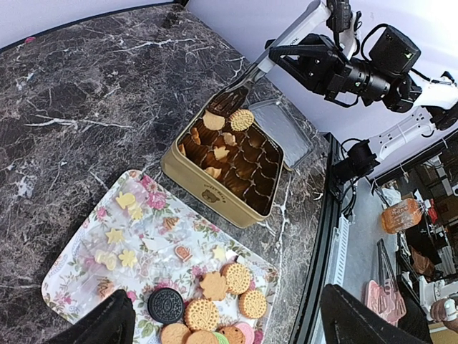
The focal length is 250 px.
Between the gold tin seen at column 240, row 173 and the golden cookie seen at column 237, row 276, the object the gripper's fingertips would have to travel farther to reach is the gold tin.
The gold tin seen at column 240, row 173, when compared with the flowered tray seen at column 162, row 223 in the photo, sits on the right.
Vertical direction in the photo, the flowered tray seen at column 162, row 223 to the golden cookie: down.
